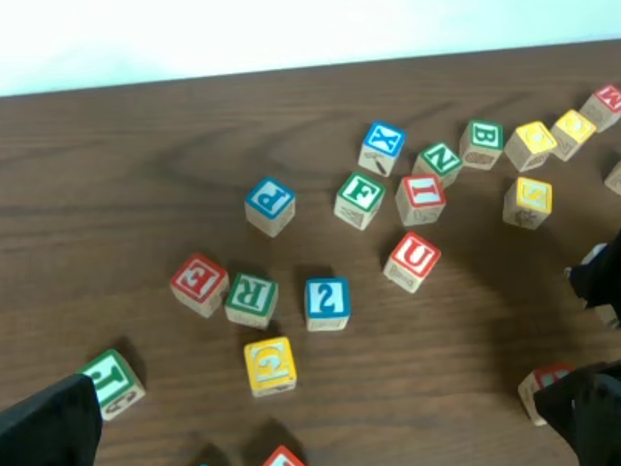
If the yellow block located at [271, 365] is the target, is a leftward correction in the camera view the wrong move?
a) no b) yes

a

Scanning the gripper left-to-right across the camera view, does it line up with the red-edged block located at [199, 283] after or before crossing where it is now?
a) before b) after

a

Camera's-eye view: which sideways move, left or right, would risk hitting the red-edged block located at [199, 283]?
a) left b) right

a

